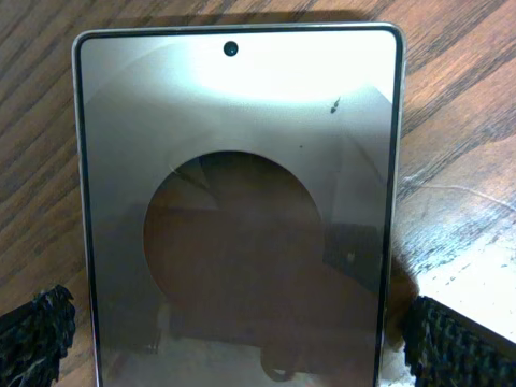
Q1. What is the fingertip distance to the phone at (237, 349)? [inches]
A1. 0.3in.

